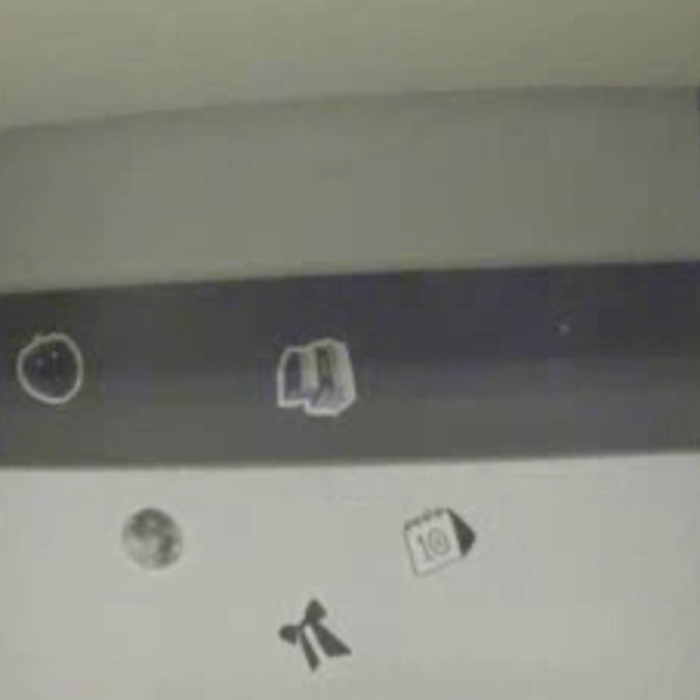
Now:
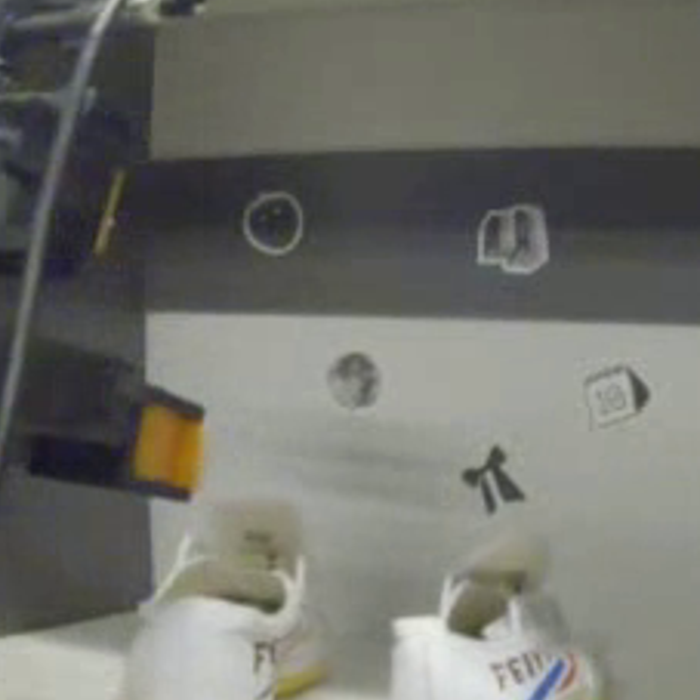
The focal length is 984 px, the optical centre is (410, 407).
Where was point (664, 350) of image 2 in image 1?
[488, 487]
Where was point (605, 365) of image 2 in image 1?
[425, 508]
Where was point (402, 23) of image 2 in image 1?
[183, 132]
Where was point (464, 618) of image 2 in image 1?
out of view
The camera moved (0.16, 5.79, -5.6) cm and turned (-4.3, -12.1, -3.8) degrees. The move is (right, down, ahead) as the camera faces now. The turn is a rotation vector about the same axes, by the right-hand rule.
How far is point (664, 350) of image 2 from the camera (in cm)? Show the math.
Match in image 1: (488, 487)
Lens distortion: too large to triangulate
Depth by eye ≈ 58.2 cm
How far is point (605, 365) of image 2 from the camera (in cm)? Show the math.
Match in image 1: (425, 508)
Lens distortion: too large to triangulate
Depth by eye ≈ 59.3 cm
